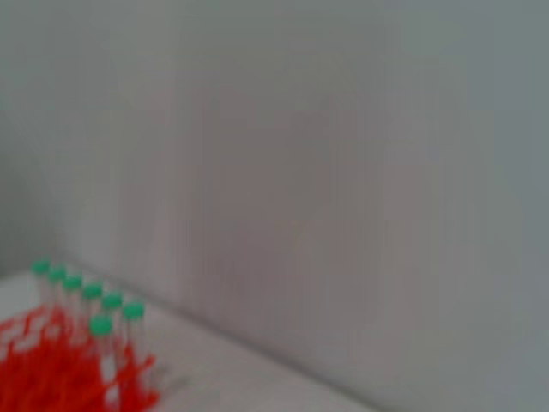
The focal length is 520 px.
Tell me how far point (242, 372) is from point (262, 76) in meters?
0.337

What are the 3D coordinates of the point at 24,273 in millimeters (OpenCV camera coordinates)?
(-421, 109, 863)

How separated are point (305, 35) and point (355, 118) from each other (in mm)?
96

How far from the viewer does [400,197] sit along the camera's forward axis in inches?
19.68

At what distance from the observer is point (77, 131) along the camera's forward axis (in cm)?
80.5

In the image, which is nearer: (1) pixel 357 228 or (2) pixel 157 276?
(1) pixel 357 228

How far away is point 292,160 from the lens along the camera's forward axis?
1.856 ft

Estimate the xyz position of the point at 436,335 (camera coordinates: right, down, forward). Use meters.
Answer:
(0.154, 0.127, 0.518)

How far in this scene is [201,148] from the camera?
2.117ft

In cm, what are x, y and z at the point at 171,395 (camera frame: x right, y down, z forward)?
(-11.8, 20.4, 56.9)

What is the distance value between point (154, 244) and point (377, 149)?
1.315ft

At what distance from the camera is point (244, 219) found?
0.635 metres

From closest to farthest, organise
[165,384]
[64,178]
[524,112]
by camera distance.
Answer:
[524,112]
[165,384]
[64,178]

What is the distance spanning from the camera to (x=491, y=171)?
0.443 metres

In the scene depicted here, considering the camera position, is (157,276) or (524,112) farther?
(157,276)

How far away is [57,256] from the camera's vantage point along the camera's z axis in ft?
3.122

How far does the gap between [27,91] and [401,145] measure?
2.161ft

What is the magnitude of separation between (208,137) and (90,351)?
27.7 cm

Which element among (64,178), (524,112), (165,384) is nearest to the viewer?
(524,112)

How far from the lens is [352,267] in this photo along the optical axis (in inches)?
21.91

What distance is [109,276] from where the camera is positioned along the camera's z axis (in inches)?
33.84

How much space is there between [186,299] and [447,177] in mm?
437

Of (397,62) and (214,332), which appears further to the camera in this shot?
(214,332)
